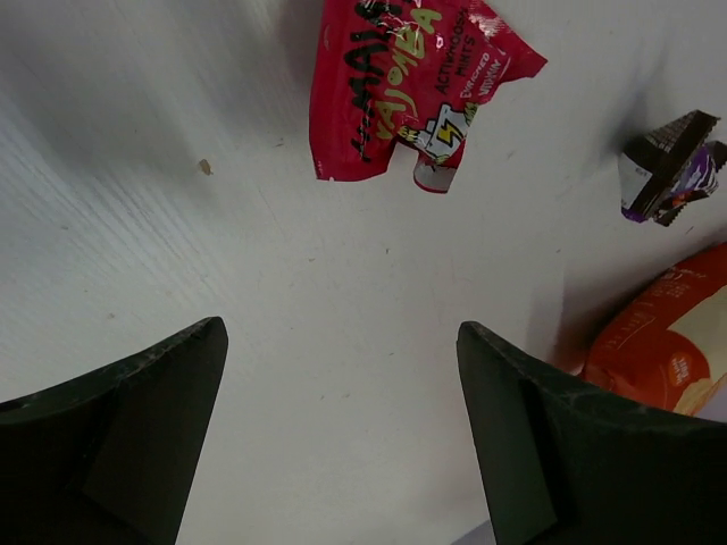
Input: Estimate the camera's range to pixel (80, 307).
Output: About 185 millimetres
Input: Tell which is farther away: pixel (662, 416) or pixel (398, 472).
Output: Pixel (398, 472)
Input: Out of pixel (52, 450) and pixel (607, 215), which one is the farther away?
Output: Pixel (607, 215)
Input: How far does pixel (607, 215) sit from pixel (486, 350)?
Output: About 254 millimetres
